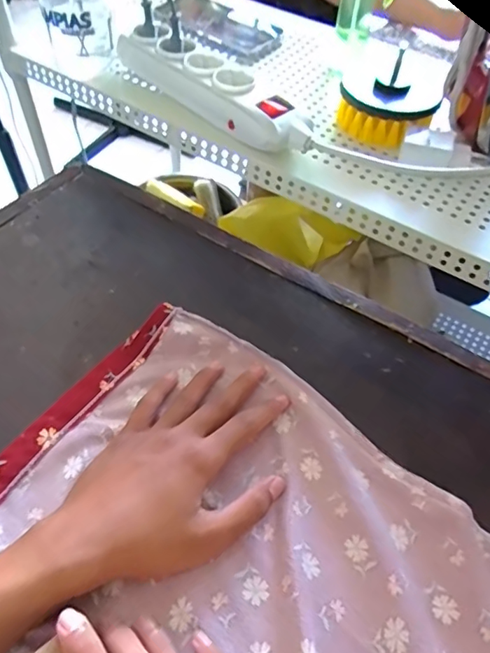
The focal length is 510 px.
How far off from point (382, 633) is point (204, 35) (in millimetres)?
627

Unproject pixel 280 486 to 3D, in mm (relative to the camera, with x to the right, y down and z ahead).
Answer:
(26, 117, 372)

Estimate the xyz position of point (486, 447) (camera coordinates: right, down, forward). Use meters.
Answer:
(0.189, 0.095, 0.401)

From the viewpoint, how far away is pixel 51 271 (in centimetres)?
50.0

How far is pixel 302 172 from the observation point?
468 millimetres

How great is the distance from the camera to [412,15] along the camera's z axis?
75.3cm

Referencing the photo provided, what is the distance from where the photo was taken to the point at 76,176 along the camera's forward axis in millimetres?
590

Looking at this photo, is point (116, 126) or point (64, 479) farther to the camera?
point (116, 126)

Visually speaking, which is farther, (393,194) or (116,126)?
(116,126)

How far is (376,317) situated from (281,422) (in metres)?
0.144

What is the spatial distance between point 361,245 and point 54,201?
1.290 ft

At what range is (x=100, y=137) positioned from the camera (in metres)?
1.679

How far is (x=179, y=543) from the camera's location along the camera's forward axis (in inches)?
12.77

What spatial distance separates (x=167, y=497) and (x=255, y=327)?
0.191 m

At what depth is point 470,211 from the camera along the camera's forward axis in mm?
445

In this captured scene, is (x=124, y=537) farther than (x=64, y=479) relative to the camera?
No

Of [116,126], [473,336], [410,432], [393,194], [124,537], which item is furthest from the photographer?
[116,126]

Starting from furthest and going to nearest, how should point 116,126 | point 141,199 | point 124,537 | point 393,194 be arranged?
1. point 116,126
2. point 141,199
3. point 393,194
4. point 124,537

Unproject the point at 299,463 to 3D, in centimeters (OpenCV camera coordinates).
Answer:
(4.1, 10.4, 38.8)

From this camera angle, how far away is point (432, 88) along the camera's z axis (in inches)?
19.61

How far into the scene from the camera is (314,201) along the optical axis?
1.522ft

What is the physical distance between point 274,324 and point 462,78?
282 millimetres

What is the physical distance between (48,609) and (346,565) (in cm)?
18.8
